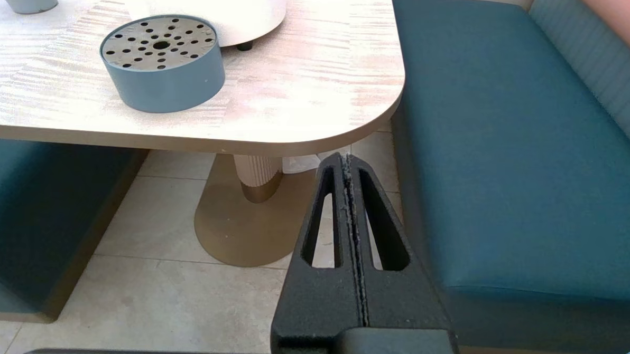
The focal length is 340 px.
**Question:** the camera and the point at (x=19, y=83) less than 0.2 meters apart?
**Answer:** no

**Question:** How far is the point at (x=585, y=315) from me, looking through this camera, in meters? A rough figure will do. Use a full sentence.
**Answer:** Seen from the camera, the point at (x=585, y=315) lies at a depth of 0.63 meters.

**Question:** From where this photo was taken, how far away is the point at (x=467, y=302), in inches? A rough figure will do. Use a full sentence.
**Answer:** The point at (x=467, y=302) is at a depth of 25 inches.

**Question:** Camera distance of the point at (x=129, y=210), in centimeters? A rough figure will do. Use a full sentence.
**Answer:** The range from the camera to the point at (x=129, y=210) is 117 centimeters.

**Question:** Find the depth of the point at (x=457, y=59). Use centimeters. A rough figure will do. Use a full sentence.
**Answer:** Seen from the camera, the point at (x=457, y=59) lies at a depth of 103 centimeters.

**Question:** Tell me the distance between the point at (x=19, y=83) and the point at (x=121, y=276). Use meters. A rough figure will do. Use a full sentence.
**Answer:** The direct distance between the point at (x=19, y=83) and the point at (x=121, y=276) works out to 0.78 meters.

